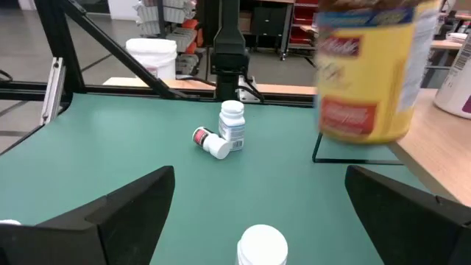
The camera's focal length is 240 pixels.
Depth of the white bottle at pixel 231,118 from the viewer? In centimeters, please. -> 40.7
Tell me how wide the white bottle at pixel 231,118 is. In centimeters, please. -> 4.6
How long is the white bottle at pixel 231,118 physically? In centimeters, please. -> 8.8
